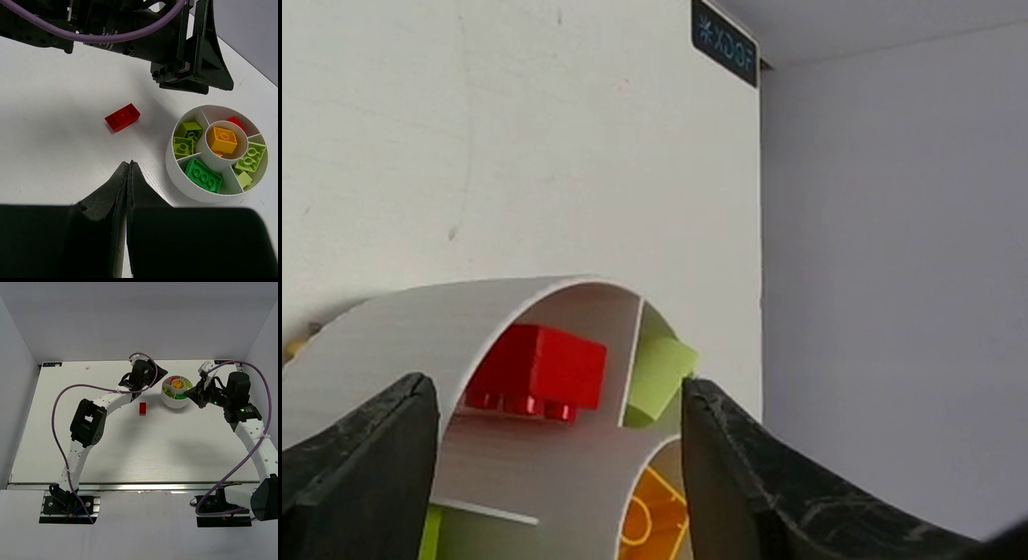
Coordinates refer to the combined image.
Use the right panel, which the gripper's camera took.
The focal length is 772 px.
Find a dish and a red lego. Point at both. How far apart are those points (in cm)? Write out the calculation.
Dish: at (364, 345), depth ≈ 20.6 cm
Red lego: at (539, 370), depth ≈ 20.3 cm
Gap across the image ≈ 4.7 cm
Depth gap = 20.6 - 20.3 = 0.3 cm
Straight-line distance = √(gap across the image² + depth gap²) = √(4.7² + 0.3²) = 4.7 cm
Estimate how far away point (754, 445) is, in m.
0.104
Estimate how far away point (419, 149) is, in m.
0.292
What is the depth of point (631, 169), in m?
0.422
